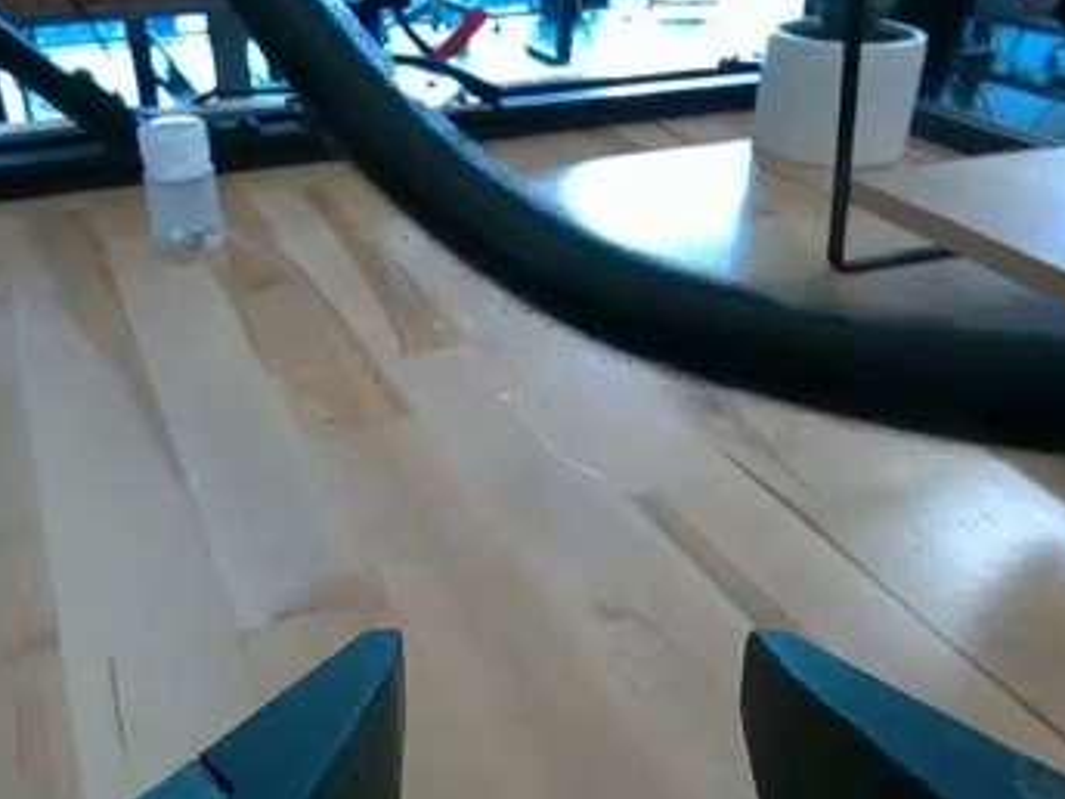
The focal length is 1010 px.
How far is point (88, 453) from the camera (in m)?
0.36
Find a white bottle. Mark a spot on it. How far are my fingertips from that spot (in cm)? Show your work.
Where the fingertips would meet: at (608, 699), depth ~ 10.9 cm
White bottle: at (181, 184), depth ~ 51.1 cm
Ahead = object depth - fingertip depth = 51.1 - 10.9 = 40.2 cm
Right of the fingertips ~ -17.9 cm
Down from the fingertips ~ -19.3 cm
Distance = sqrt(ahead**2 + right**2 + down**2) = sqrt(40.2**2 + (-17.9)**2 + (-19.3)**2) = 48.1 cm
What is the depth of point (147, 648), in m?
0.28
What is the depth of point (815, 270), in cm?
50.9
